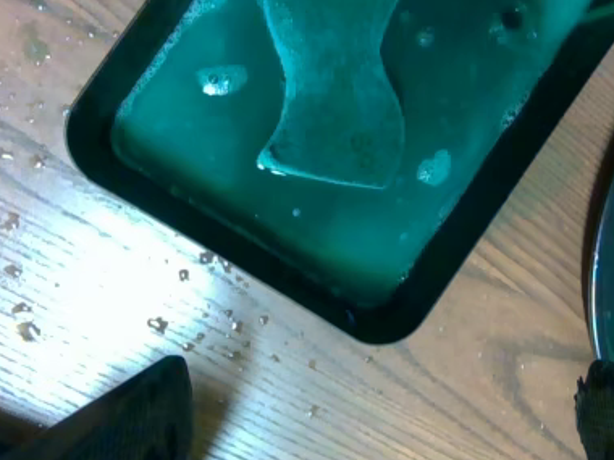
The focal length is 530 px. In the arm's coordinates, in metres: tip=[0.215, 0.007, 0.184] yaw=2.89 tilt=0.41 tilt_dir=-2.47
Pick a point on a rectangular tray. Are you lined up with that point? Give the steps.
Rectangular tray: at (112, 175)
Going straight down, the gripper lands at: (293, 216)
Gap right in the picture ≈ -0.086 m
Gap up in the picture ≈ 0.024 m
Picture right, in the arm's axes = (cos(yaw), sin(yaw)) = (cos(2.89), sin(2.89)) = (-0.969, 0.249)
Picture up, in the arm's axes = (-sin(yaw), cos(yaw)) = (-0.249, -0.969)
Move = gap right × picture right + gap up × picture up = -0.086 × (-0.969, 0.249) + 0.024 × (-0.249, -0.969) = (0.077, -0.045) m
Goal = tip + move = (0.215, 0.007) + (0.077, -0.045) = (0.292, -0.038) m
Distance to move = √(0.077² + (-0.045)²) = 0.089 m
Lined up (within 0.02 m)? 0.089 ≥ 0.02, so no
